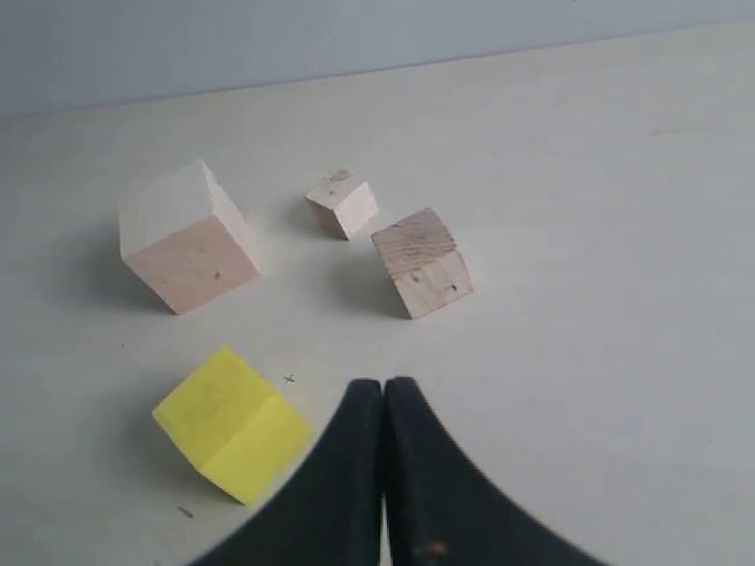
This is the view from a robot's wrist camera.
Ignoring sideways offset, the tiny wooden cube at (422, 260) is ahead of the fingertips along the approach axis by 10.2 in.
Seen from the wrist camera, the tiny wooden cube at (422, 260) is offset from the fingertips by 1.3 in to the right.
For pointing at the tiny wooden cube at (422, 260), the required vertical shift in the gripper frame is down.
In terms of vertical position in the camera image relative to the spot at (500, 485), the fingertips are further up.
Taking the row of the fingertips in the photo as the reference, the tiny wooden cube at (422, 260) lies above it.
